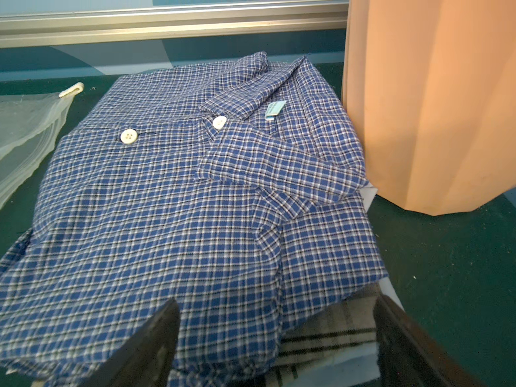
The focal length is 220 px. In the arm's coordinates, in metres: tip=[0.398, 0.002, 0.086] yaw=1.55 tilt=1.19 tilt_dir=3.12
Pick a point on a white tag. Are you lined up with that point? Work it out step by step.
White tag: pixel (274, 108)
Spot straight below the gripper: (276, 339)
Gap right in the picture ≈ 0.002 m
Gap up in the picture ≈ 0.178 m
Picture right, in the arm's axes = (cos(yaw), sin(yaw)) = (cos(1.55), sin(1.55)) = (0.021, 1.000)
Picture up, in the arm's axes = (-sin(yaw), cos(yaw)) = (-1.000, 0.021)
Move = gap right × picture right + gap up × picture up = 0.002 × (0.021, 1.000) + 0.178 × (-1.000, 0.021) = (-0.178, 0.006) m
New position = tip + move = (0.398, 0.002) + (-0.178, 0.006) = (0.220, 0.008) m
Distance to move = √((-0.178)² + 0.006²) = 0.178 m
Lined up (within 0.02 m)? 0.178 ≥ 0.02, so no
